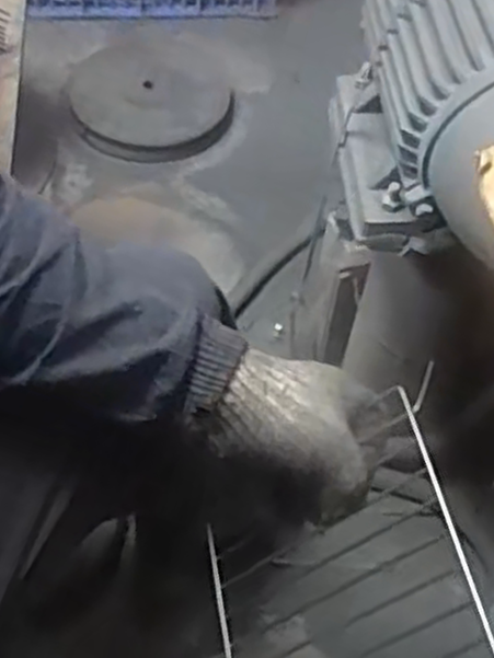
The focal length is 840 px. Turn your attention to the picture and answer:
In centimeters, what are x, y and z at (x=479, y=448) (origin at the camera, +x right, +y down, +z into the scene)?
(30.2, 15.2, 110.6)

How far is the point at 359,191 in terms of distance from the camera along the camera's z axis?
729 millimetres

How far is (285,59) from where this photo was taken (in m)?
1.572

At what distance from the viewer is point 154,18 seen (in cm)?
168.0

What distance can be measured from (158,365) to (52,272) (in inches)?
3.28

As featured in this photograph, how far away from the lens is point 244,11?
167.3cm

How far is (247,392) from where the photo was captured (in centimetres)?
52.1

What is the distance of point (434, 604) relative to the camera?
3.249 feet

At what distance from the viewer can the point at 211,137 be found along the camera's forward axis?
56.95 inches

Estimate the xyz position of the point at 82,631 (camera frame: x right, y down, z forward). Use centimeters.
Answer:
(-18.7, 34.1, 99.2)

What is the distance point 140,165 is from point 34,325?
981 mm

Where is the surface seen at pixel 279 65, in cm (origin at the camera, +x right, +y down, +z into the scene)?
(6.3, -50.6, 156.0)

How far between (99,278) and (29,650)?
62.7cm

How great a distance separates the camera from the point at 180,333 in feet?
1.682

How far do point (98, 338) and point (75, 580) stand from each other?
0.576 m

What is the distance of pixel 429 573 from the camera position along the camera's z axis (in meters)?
1.009
